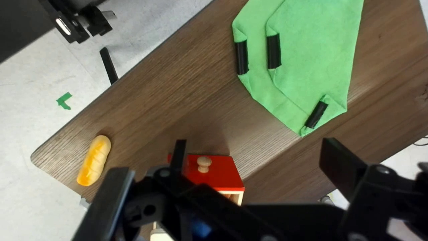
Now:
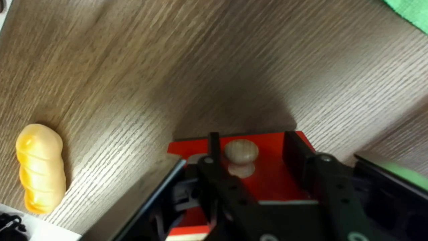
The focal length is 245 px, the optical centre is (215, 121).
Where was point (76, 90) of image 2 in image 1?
[129, 122]
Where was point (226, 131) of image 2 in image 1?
[197, 151]
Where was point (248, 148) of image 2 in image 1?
[207, 160]
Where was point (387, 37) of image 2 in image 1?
[268, 122]
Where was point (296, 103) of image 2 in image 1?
[230, 143]
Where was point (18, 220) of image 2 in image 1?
out of view
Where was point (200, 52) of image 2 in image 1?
[192, 115]
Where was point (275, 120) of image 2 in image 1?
[220, 149]
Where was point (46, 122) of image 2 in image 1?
[107, 135]
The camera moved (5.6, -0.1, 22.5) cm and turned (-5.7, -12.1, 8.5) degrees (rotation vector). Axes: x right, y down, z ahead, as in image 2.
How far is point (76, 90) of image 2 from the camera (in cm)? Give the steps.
Match in image 1: (129, 122)
Lens distortion: small
With the camera's turn undone = (129, 122) rotated by (5.7, 12.1, -8.5) degrees = (183, 107)
Disparity in x = 183 − 76 = 107 px
Pixels from centre = 183 − 215 = -32 px
Depth = (focal length × move right − pixels from centre × move ahead) / disparity = (245 × 5.6 − (-32) × 22.5) / 107 = (1372 − (-720)) / 107 = 2092 / 107 = 19.6 cm
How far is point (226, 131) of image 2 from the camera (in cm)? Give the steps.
Match in image 1: (197, 151)
Lens distortion: small
With the camera's turn undone = (197, 151) rotated by (5.7, 12.1, -8.5) degrees = (252, 125)
Disparity in x = 252 − 226 = 26 px
Pixels from centre = 252 − 215 = 37 px
Depth = (focal length × move right − pixels from centre × move ahead) / disparity = (245 × 5.6 − 37 × 22.5) / 26 = (1372 − 832.5) / 26 = 539.5 / 26 = 20.8 cm
